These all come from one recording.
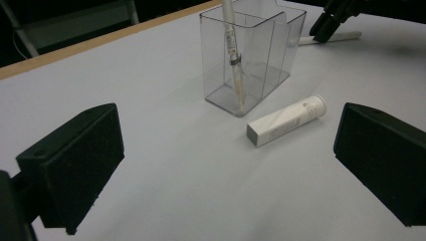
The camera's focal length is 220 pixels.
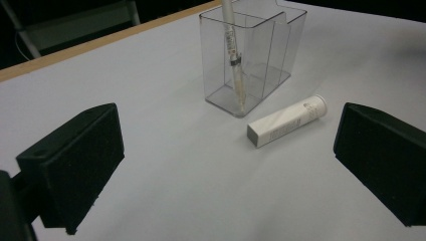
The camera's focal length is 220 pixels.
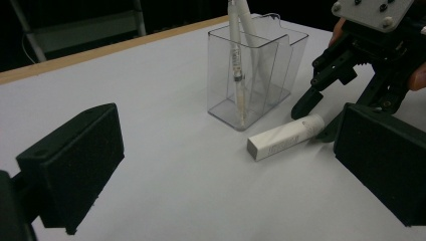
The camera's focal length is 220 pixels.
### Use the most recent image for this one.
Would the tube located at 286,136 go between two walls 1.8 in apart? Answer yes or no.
yes

